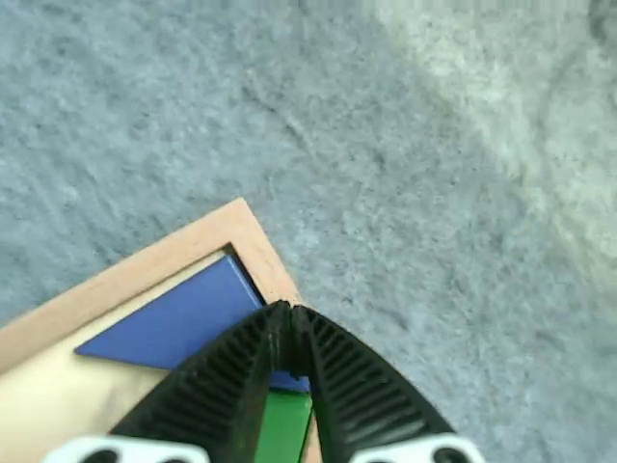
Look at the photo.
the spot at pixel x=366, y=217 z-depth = 142 millimeters
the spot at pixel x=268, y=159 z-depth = 138 millimeters
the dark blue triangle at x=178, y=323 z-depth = 122 millimeters
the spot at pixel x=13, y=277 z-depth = 121 millimeters
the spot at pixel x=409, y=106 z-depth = 148 millimeters
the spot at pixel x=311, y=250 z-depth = 138 millimeters
